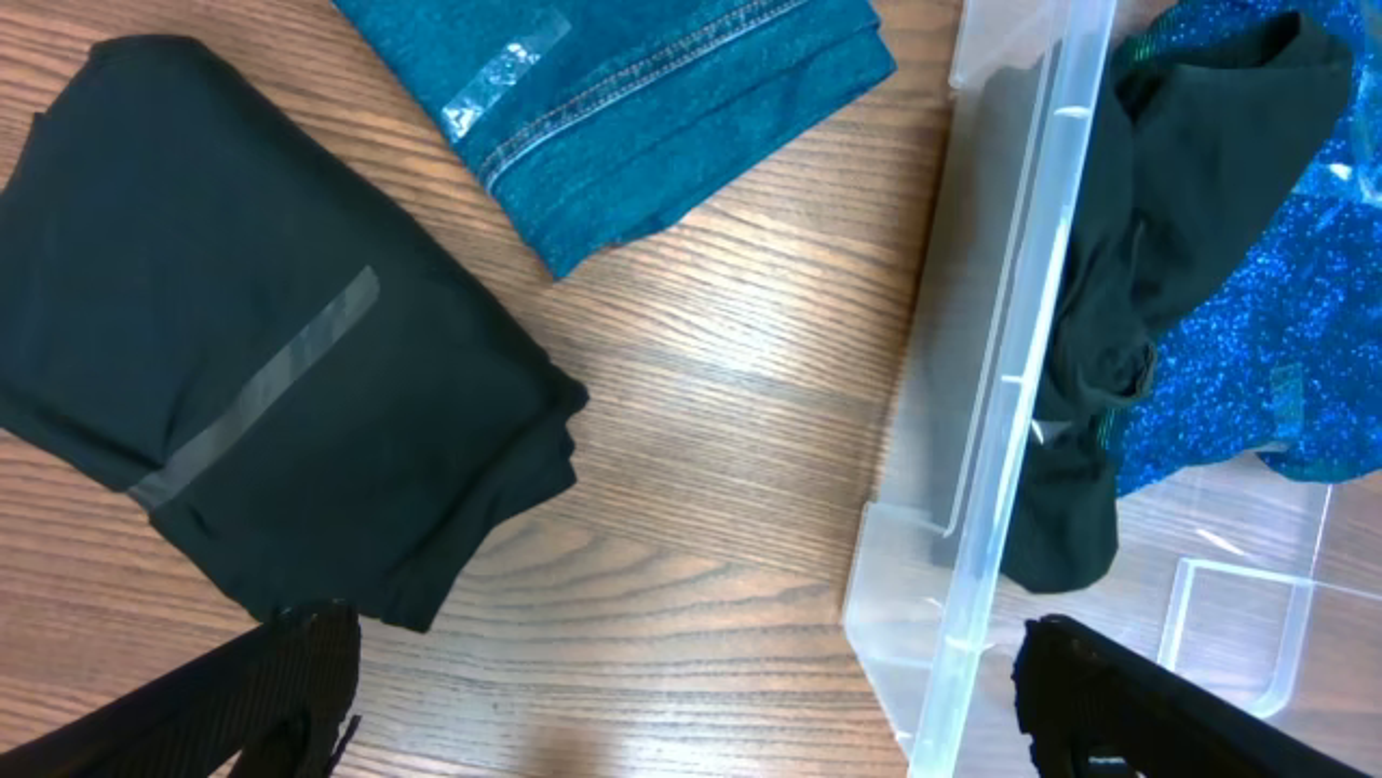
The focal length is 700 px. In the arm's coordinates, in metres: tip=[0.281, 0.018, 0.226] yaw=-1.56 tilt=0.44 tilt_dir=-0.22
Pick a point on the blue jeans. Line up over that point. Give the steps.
Blue jeans: at (644, 96)
Where the gripper would land: (638, 447)
Gap right in the picture ≈ 0.001 m
Gap up in the picture ≈ 0.146 m
Picture right, in the arm's axes = (cos(yaw), sin(yaw)) = (cos(-1.56), sin(-1.56)) = (0.011, -1.000)
Picture up, in the arm's axes = (-sin(yaw), cos(yaw)) = (1.000, 0.011)
Move = gap right × picture right + gap up × picture up = 0.001 × (0.011, -1.000) + 0.146 × (1.000, 0.011) = (0.146, 0.001) m
Target = tip + move = (0.281, 0.018) + (0.146, 0.001) = (0.427, 0.019) m
Length of the move = √(0.146² + 0.001²) = 0.146 m
Lined up to begin with (within 0.02 m)? 0.146 ≥ 0.02, so no
